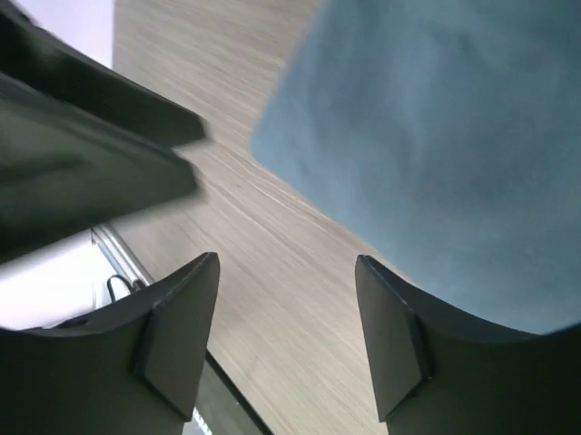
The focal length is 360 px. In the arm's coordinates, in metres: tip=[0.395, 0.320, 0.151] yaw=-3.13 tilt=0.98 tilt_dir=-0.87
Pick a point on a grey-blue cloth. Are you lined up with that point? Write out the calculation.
Grey-blue cloth: at (422, 118)
Spot straight below the gripper: (404, 224)
Offset right in the picture: about 0.006 m
Offset up in the picture: about 0.066 m
Picture right, in the arm's axes = (cos(yaw), sin(yaw)) = (cos(-3.13), sin(-3.13)) = (-1.000, -0.012)
Picture up, in the arm's axes = (-sin(yaw), cos(yaw)) = (0.012, -1.000)
Move = offset right * picture right + offset up * picture up = 0.006 * (-1.000, -0.012) + 0.066 * (0.012, -1.000) = (-0.005, -0.066) m
New position = tip + move = (0.395, 0.320) + (-0.005, -0.066) = (0.390, 0.254) m
Length of the move = sqrt((-0.005)^2 + (-0.066)^2) = 0.066 m
Lined up (within 0.02 m)? 0.066 >= 0.02, so no
